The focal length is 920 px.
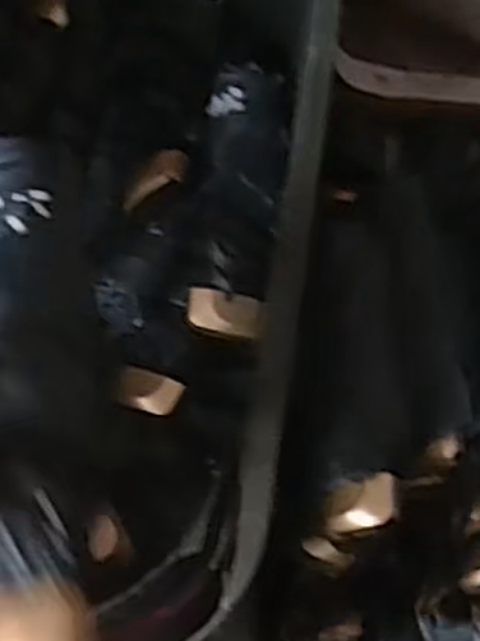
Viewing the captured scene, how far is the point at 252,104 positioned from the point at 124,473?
9.85 inches

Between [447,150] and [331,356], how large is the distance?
1.482ft

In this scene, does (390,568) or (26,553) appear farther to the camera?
(390,568)

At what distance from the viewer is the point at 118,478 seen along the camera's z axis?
1.937ft

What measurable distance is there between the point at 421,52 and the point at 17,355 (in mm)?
721

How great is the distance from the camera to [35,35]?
0.633 m

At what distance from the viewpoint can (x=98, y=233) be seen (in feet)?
2.053

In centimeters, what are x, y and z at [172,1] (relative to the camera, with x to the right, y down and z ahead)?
(-4.4, -21.7, 66.8)

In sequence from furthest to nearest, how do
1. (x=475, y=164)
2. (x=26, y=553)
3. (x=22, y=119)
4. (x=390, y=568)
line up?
1. (x=475, y=164)
2. (x=22, y=119)
3. (x=390, y=568)
4. (x=26, y=553)

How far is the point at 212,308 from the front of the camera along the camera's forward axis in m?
0.577

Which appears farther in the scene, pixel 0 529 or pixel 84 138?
pixel 84 138

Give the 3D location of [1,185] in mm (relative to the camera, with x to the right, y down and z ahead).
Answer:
(-70, -39, 289)

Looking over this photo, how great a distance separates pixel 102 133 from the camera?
2.140ft

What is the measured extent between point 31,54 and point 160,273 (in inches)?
6.53

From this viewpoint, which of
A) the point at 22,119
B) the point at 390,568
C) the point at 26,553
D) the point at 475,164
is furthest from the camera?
the point at 475,164

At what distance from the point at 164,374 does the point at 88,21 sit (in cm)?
25.0

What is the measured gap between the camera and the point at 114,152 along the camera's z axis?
25.41 inches

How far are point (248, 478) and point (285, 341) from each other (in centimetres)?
7.1

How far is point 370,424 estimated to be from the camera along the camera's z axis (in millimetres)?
462

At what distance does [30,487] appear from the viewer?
0.750 ft

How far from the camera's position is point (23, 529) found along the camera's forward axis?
0.224 meters

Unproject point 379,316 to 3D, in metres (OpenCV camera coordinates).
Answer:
(0.072, -0.002, 0.473)
